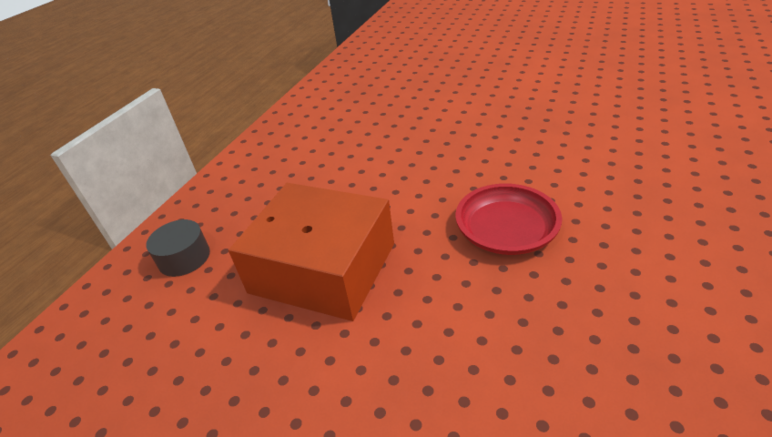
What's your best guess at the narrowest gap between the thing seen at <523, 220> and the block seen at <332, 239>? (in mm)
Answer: 37 mm
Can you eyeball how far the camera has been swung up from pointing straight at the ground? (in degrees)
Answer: 50 degrees
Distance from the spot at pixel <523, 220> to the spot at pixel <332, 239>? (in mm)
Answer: 116 mm
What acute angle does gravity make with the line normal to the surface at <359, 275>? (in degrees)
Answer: 90 degrees
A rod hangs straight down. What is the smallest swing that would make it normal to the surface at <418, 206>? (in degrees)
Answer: 0 degrees
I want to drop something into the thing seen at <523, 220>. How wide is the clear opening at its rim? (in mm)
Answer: 53 mm
